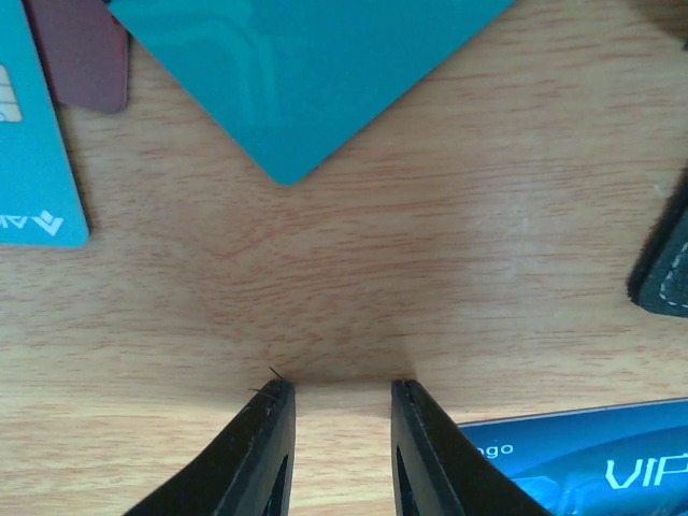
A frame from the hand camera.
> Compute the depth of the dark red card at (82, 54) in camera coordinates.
6.1 cm
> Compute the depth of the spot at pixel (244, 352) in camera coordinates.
9.0 cm
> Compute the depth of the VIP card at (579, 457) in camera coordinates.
10.3 cm
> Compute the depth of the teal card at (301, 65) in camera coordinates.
6.0 cm
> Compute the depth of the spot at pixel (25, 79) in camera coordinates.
6.2 cm
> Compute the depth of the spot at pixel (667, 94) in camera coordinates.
6.3 cm
